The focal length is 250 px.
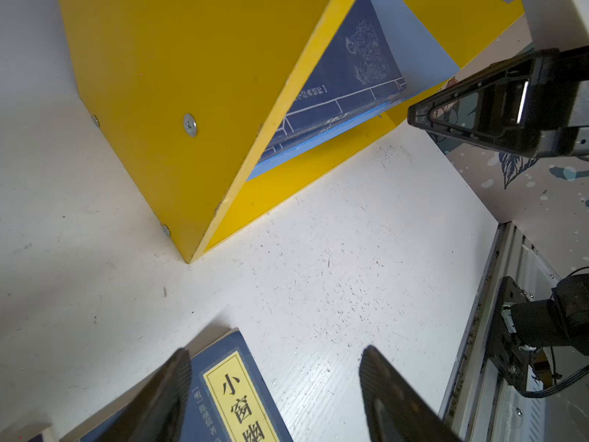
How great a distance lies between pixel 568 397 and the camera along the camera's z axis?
45.9cm

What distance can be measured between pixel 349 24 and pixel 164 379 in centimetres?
23.8

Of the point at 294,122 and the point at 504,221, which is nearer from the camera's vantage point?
the point at 294,122

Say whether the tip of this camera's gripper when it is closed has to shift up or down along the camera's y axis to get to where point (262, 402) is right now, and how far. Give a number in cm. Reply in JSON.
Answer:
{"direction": "down", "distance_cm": 8.7}

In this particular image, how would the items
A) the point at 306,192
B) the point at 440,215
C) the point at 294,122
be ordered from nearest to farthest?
the point at 294,122
the point at 306,192
the point at 440,215

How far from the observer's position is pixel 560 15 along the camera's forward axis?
0.612ft

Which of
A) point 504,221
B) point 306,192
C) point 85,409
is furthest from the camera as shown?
point 504,221

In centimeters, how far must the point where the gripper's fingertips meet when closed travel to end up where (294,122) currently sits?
10.4

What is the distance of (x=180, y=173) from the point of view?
0.16 m

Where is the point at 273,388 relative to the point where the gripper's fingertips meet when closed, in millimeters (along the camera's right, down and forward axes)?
(-11, 93, 133)

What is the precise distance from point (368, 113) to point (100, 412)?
29.1cm

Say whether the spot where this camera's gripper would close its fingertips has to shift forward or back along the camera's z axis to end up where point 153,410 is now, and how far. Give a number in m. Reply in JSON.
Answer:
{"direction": "back", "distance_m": 0.030}

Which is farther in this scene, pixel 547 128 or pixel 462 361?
pixel 462 361

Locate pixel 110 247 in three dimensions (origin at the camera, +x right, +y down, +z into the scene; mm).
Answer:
(-159, 21, 202)

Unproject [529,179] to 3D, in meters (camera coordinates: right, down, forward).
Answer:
(0.530, -0.090, 0.609)

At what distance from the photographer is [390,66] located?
0.22 m

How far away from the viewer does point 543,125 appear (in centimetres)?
19.2

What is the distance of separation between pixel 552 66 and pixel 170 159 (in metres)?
0.27

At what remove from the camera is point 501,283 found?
502 millimetres

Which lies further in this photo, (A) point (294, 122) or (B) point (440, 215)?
(B) point (440, 215)

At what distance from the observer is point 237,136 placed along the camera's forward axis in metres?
0.11

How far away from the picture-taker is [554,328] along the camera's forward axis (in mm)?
393

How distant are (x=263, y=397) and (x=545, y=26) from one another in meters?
0.34

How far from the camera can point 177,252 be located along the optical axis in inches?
9.01

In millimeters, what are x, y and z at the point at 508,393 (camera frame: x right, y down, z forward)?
(305, 230, 389)

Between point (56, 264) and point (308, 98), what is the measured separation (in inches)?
8.62

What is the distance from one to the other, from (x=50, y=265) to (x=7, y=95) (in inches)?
6.33
